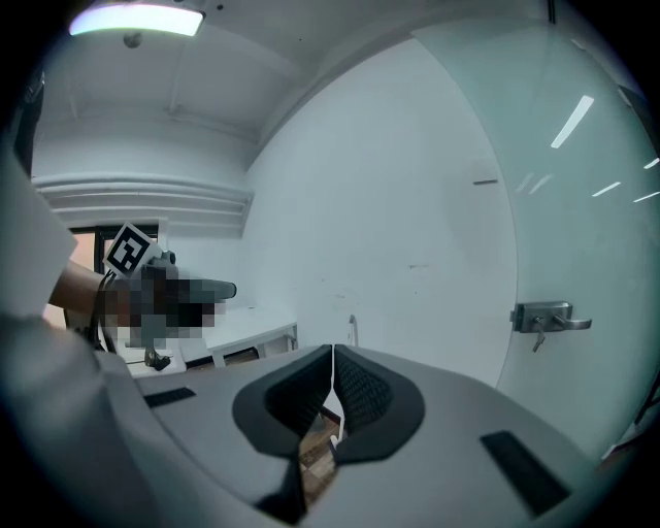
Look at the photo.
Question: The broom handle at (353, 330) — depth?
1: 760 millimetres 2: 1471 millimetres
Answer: 1

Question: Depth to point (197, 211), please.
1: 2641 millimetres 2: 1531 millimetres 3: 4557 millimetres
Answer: 2

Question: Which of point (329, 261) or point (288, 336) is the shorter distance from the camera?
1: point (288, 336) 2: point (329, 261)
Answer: 2

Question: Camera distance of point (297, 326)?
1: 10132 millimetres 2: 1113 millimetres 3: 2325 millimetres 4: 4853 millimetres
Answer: 2

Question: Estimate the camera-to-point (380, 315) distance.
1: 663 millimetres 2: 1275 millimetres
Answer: 1

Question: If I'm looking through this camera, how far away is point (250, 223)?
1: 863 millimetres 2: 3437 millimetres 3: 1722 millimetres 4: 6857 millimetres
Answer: 3

